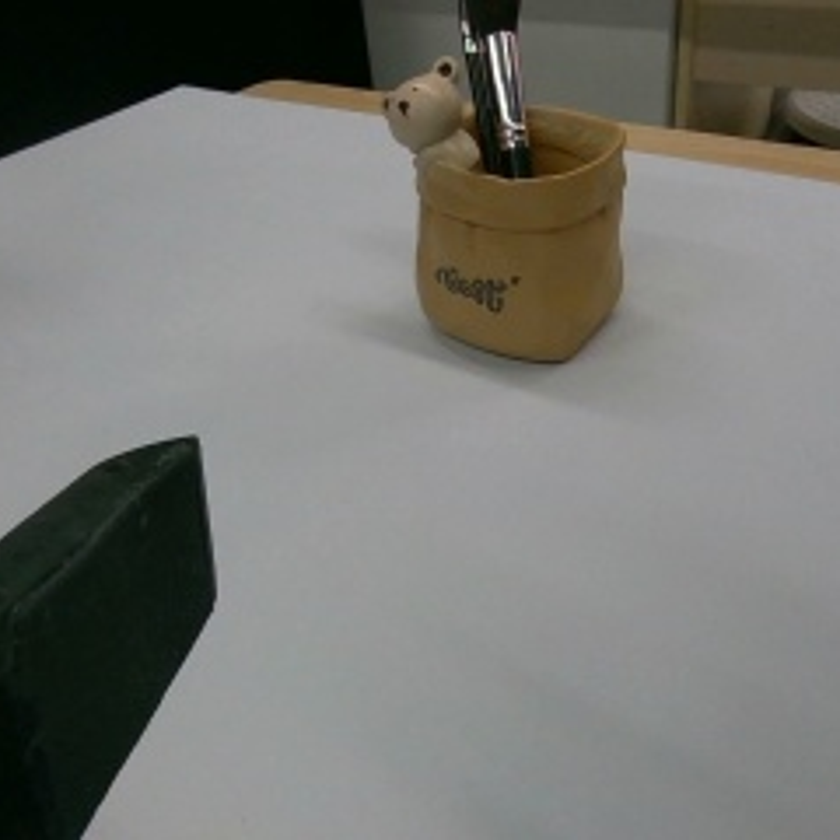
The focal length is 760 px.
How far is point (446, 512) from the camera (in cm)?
24.5
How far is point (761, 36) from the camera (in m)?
1.347
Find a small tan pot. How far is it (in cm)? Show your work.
Pixel: (519, 236)
Edges: (418, 232), (617, 232)
Size in pixels = 617 − 418 = 199 px
True size ≈ 7.5 cm
Depth = focal length × true size / size in pixels = 760 × 7.5 / 199 = 28.6 cm
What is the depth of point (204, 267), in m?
0.395
